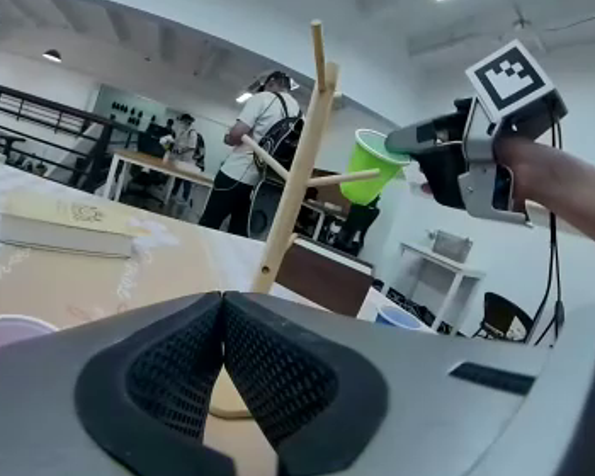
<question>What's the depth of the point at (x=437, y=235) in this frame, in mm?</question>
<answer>About 3148 mm</answer>
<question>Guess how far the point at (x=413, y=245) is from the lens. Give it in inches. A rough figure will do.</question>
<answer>About 126 in</answer>
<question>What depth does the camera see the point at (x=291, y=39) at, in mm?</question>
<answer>About 2489 mm</answer>
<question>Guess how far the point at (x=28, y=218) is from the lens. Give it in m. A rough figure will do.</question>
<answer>About 0.24 m</answer>
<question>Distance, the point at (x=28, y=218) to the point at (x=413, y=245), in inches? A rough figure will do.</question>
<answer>About 136 in</answer>
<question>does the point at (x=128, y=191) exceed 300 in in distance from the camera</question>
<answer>No</answer>
